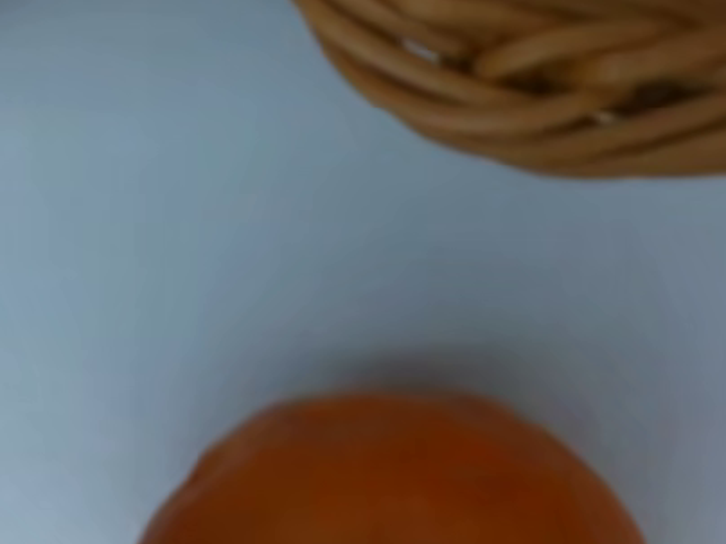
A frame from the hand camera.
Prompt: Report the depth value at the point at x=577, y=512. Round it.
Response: 0.12 metres

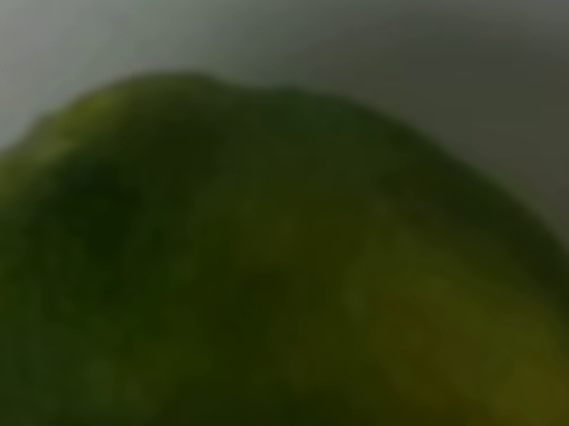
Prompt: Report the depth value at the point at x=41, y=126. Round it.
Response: 0.11 metres

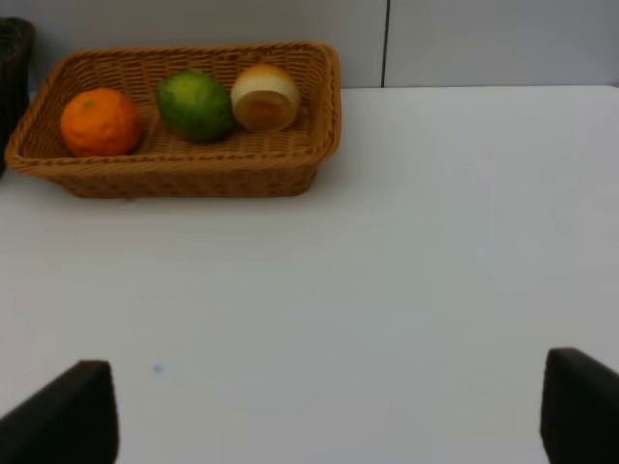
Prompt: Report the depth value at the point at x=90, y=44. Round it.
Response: 0.66 metres

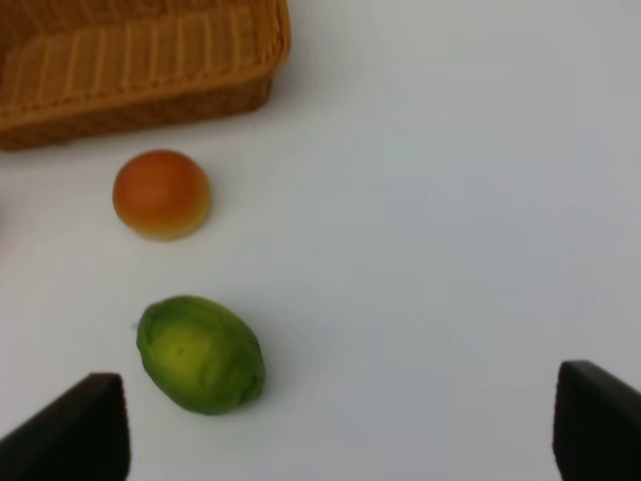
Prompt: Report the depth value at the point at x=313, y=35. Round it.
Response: 0.55 metres

